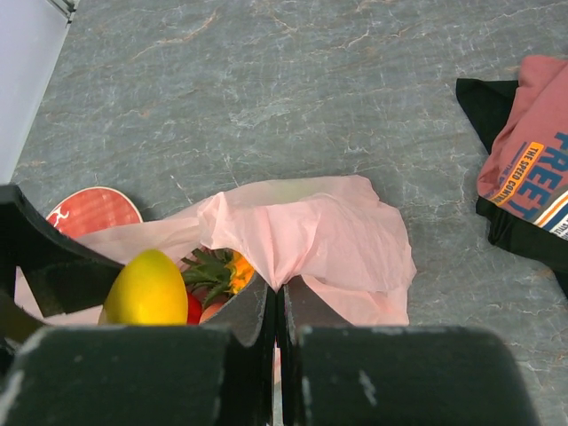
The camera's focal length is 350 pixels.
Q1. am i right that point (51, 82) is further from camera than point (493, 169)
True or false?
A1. True.

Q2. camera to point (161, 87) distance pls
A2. 609 mm.

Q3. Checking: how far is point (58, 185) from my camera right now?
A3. 618 mm.

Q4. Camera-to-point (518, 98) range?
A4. 403 mm.

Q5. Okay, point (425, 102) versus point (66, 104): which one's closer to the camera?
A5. Point (425, 102).

